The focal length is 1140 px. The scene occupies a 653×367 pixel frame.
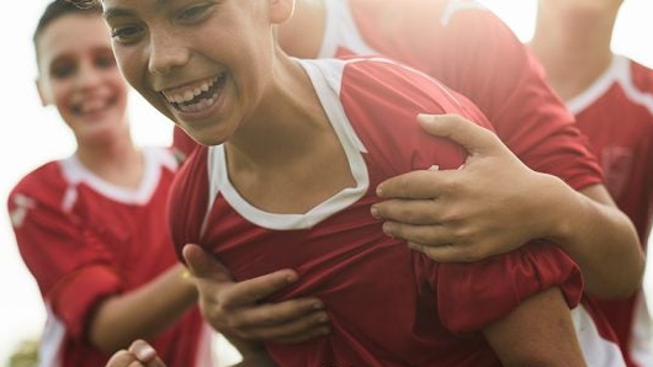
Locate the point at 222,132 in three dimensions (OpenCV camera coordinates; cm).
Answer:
(-22, -11, 241)

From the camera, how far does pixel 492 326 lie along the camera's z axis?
7.64 feet

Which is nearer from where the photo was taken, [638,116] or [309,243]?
[309,243]

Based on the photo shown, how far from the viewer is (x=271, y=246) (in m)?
2.61

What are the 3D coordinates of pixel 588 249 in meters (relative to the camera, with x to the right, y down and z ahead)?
(0.58, 0.15, 2.55)

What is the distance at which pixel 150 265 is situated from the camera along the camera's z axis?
14.9 ft

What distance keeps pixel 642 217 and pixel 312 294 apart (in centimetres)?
146

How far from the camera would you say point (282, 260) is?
104 inches

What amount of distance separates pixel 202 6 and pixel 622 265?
1181mm

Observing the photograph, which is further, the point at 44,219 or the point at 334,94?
the point at 44,219

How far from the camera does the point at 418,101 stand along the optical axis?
7.99ft

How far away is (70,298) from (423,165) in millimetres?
2240

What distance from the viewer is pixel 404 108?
7.95ft

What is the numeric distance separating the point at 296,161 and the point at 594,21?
1.56m

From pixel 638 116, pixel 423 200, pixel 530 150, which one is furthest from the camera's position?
pixel 638 116

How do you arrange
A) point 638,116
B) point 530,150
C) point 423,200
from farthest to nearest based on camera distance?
1. point 638,116
2. point 530,150
3. point 423,200

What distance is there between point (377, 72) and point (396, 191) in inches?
12.5

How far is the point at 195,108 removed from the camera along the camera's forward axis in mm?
2408

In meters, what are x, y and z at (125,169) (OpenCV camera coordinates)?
(-0.84, -0.06, 4.76)

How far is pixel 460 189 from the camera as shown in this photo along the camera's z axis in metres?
2.34

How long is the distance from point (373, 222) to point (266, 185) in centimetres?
28

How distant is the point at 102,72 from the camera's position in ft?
15.0

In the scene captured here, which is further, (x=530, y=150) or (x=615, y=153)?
(x=615, y=153)
